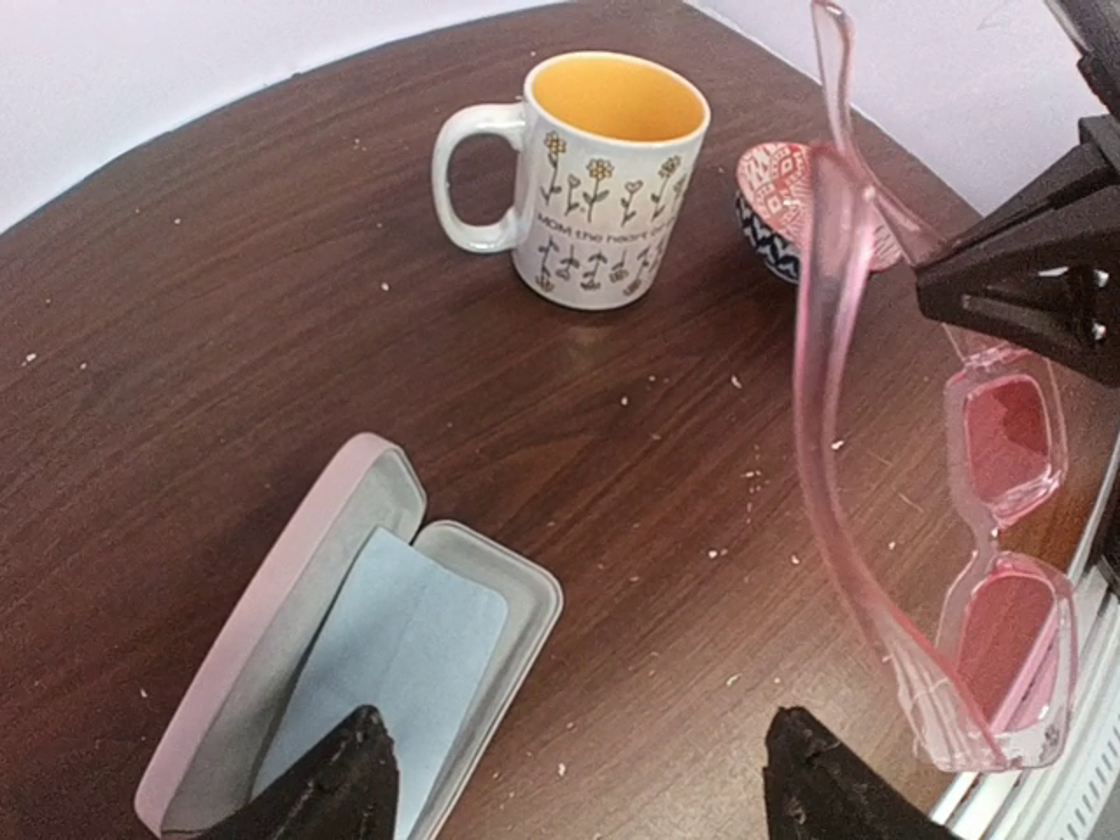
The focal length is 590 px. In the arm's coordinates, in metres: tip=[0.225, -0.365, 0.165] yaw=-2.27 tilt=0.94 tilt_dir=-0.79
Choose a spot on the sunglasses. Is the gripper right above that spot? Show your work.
Sunglasses: at (1012, 434)
Spot straight below the gripper: (530, 739)
Offset right in the image ≈ 0.148 m
Offset up in the image ≈ 0.082 m
Image right, in the arm's axes = (cos(yaw), sin(yaw)) = (cos(-2.27), sin(-2.27)) = (-0.644, -0.765)
Image up, in the arm's axes = (-sin(yaw), cos(yaw)) = (0.765, -0.644)
Move = offset right × image right + offset up × image up = 0.148 × (-0.644, -0.765) + 0.082 × (0.765, -0.644) = (-0.033, -0.166) m
New position = tip + move = (0.225, -0.365) + (-0.033, -0.166) = (0.192, -0.531) m
Distance to move = √((-0.033)² + (-0.166)²) = 0.169 m
Lined up (within 0.02 m)? 0.169 ≥ 0.02, so no
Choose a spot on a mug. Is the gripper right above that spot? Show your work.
Mug: at (604, 193)
Spot straight below the gripper: (530, 739)
Offset right in the image ≈ 0.016 m
Offset up in the image ≈ 0.214 m
Image right, in the arm's axes = (cos(yaw), sin(yaw)) = (cos(-2.27), sin(-2.27)) = (-0.644, -0.765)
Image up, in the arm's axes = (-sin(yaw), cos(yaw)) = (0.765, -0.644)
Move = offset right × image right + offset up × image up = 0.016 × (-0.644, -0.765) + 0.214 × (0.765, -0.644) = (0.153, -0.150) m
New position = tip + move = (0.225, -0.365) + (0.153, -0.150) = (0.378, -0.515) m
Distance to move = √(0.153² + (-0.150)²) = 0.214 m
Lined up (within 0.02 m)? 0.214 ≥ 0.02, so no
